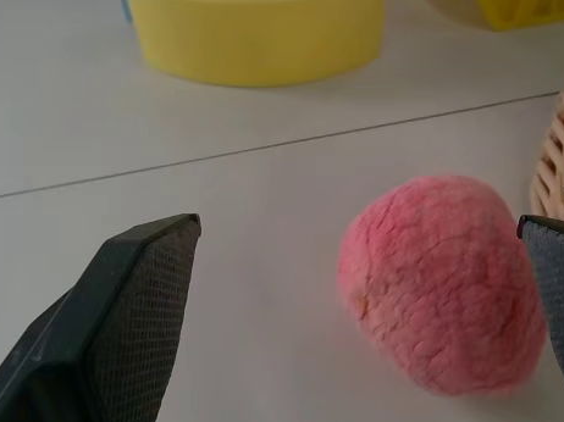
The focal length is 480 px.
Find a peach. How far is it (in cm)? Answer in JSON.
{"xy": [444, 287], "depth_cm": 12.4}
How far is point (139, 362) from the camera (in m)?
0.071
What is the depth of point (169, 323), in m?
0.085
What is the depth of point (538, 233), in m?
0.096
